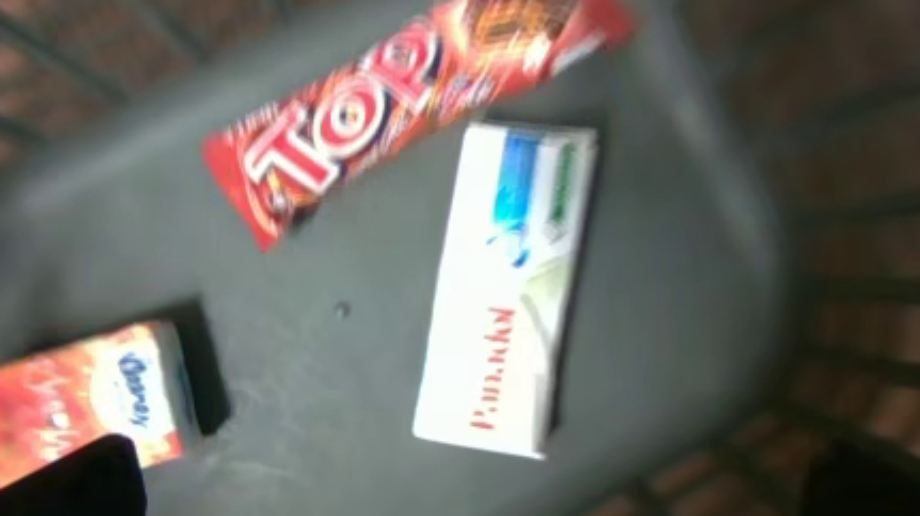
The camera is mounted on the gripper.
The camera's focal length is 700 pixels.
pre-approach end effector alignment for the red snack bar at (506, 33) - Right by 1.4 centimeters, up by 2.1 centimeters
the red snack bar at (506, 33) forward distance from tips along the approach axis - 21.2 centimeters
